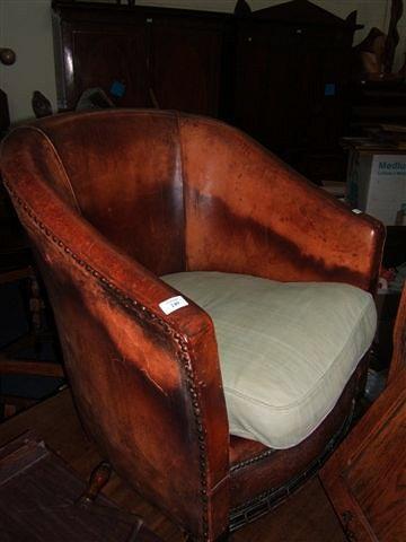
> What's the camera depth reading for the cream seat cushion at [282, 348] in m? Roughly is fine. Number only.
1.8
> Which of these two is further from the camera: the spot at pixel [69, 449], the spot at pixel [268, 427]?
spot at pixel [69, 449]
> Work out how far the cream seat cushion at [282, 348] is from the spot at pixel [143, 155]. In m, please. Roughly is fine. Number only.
0.7
